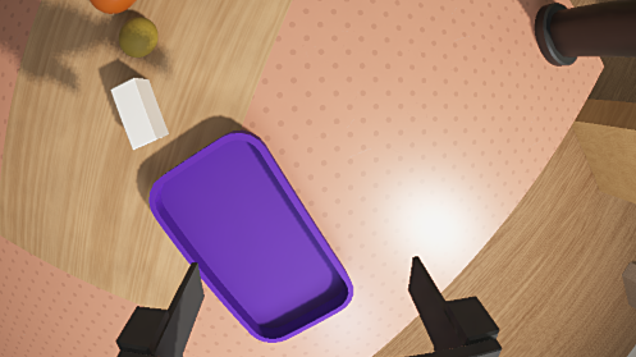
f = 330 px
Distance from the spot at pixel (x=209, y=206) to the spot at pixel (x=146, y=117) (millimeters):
112
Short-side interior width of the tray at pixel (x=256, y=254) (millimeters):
119
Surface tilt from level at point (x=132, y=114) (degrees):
0
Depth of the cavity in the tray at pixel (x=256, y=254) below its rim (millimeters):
21
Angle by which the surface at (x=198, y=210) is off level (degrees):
0
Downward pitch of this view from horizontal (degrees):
73
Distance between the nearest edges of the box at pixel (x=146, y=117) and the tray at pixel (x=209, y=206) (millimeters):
31
